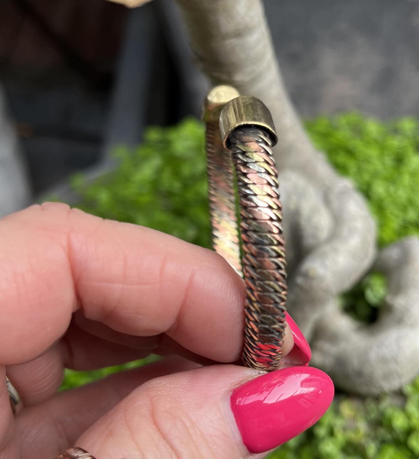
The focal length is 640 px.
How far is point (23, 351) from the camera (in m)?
0.133
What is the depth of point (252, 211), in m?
0.123
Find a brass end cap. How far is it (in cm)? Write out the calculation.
Location: (246, 118)
Endpoints: (219, 116), (272, 119)
Apparent size = sqrt((272 - 219)**2 + (119 - 116)**2) = 53 px
Real size ~ 1.0 cm
Depth = focal length * real size / apparent size = 640 * 1.0 / 53 = 12.1 cm
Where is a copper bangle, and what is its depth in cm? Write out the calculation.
Location: (256, 212)
Endpoints: (231, 88), (270, 368)
Apparent size = sqrt((270 - 231)**2 + (368 - 88)**2) = 283 px
Real size ~ 5.6 cm
Depth = focal length * real size / apparent size = 640 * 5.6 / 283 = 12.7 cm
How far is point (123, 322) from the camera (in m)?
0.147
